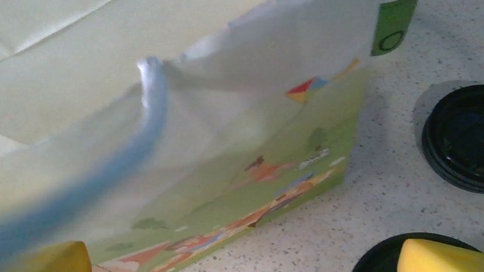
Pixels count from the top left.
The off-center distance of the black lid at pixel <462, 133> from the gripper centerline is 19.2 cm to the right.
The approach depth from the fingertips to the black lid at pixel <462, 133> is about 18.3 cm.
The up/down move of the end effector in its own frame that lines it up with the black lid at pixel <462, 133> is 4.8 cm down.
